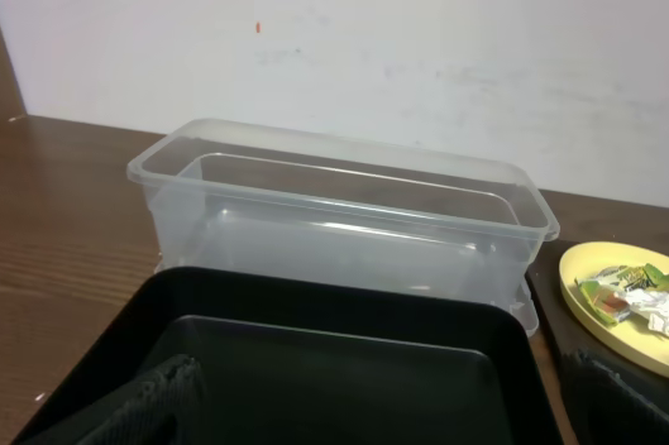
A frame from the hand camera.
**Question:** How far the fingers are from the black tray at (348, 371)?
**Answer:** 210 mm

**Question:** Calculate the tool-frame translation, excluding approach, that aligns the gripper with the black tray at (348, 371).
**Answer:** left by 21 mm and down by 148 mm

